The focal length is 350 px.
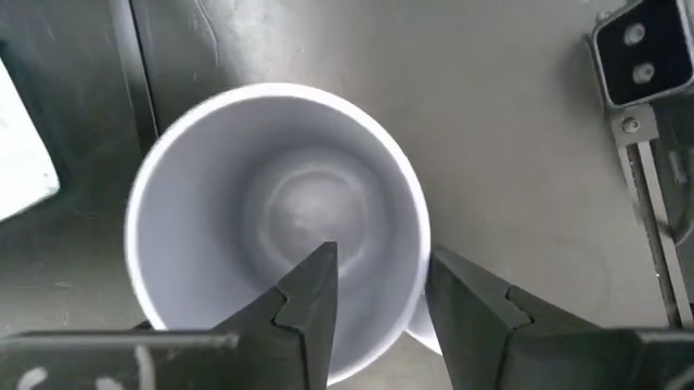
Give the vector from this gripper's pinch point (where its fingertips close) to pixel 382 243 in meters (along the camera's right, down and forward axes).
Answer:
(0.005, 0.002, 0.053)

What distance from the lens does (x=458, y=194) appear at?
0.184 m

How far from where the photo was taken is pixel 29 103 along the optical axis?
194mm

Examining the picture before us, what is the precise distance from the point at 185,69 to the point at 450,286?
181 mm

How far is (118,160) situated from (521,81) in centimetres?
22.1

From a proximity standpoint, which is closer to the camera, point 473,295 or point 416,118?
point 473,295

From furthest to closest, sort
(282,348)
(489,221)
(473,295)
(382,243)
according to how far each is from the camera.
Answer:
(489,221)
(382,243)
(473,295)
(282,348)

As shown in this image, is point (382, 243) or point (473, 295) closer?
point (473, 295)

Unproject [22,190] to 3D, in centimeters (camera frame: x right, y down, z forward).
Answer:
(-17.4, -0.4, 18.5)

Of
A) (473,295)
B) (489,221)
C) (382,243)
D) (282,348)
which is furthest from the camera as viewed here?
(489,221)

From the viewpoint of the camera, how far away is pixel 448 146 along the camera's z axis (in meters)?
0.183

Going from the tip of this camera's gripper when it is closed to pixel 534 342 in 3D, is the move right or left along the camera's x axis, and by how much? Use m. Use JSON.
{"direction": "right", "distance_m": 0.018}

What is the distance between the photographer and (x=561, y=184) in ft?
0.592

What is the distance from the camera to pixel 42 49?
0.193m

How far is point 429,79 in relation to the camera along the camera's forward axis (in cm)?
18.3

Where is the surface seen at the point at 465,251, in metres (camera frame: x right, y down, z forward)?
(0.061, 0.028, 0.185)

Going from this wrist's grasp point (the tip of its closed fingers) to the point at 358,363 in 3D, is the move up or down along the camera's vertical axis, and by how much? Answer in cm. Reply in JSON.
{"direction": "down", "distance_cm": 2.7}

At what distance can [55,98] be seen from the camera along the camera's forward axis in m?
0.194

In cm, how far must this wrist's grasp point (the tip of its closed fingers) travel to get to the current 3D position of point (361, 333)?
2.5

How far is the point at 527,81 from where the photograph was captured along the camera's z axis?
0.592 ft

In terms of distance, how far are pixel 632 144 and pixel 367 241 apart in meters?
0.144

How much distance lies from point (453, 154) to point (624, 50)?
0.090m

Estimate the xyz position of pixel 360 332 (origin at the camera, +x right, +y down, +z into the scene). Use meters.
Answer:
(0.004, 0.043, 0.114)

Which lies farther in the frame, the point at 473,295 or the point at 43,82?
the point at 43,82

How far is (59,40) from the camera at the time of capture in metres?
0.193

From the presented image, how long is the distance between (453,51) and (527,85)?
42 mm

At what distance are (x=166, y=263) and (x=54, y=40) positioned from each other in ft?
0.567
